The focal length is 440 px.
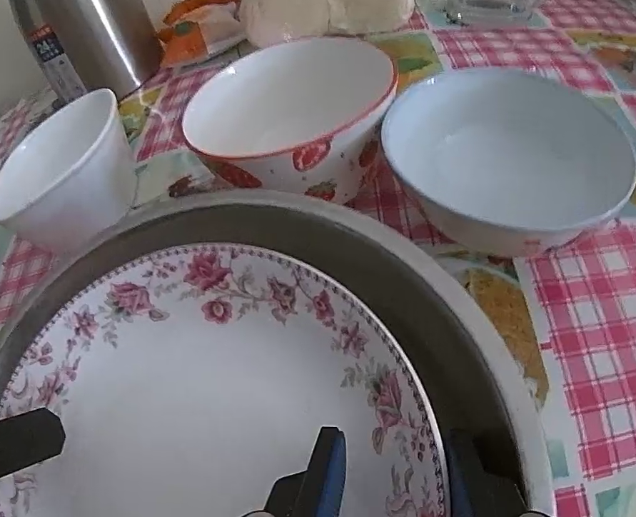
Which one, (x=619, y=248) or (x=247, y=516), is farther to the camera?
(x=619, y=248)

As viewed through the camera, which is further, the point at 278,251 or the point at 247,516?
the point at 278,251

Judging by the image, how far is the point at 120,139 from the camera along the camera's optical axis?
0.26 m

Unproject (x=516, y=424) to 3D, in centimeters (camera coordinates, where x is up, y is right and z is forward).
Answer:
(-4.2, 5.1, 9.9)

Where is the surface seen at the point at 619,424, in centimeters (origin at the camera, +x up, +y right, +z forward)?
(-6.5, 12.2, 13.8)

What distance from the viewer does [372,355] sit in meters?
0.13

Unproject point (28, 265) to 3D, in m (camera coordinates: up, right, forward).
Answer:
(0.004, -0.225, 0.286)

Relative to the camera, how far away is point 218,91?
0.24m

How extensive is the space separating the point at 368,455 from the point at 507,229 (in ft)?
0.29

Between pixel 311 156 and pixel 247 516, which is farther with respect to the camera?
pixel 311 156

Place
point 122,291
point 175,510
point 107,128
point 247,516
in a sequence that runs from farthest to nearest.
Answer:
1. point 107,128
2. point 122,291
3. point 175,510
4. point 247,516

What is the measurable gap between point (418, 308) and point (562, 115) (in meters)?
0.14

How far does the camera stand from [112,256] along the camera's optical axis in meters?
0.17

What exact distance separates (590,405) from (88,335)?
0.21 metres

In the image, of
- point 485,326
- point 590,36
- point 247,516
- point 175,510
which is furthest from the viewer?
point 590,36

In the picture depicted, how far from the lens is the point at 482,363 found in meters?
0.11

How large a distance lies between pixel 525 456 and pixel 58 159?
0.36 meters

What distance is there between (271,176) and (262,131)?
0.242 ft

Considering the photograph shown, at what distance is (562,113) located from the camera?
7.45 inches

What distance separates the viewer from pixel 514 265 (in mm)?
194

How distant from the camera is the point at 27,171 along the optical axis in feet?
0.92

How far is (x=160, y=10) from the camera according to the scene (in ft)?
1.65
